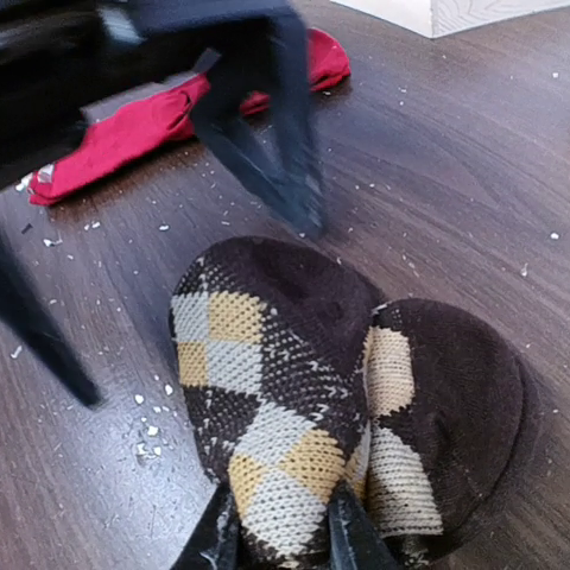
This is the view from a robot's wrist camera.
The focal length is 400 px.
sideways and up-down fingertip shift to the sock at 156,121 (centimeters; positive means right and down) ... (-8.1, -8.7)
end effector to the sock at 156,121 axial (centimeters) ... 19.8
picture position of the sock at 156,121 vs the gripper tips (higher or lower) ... higher
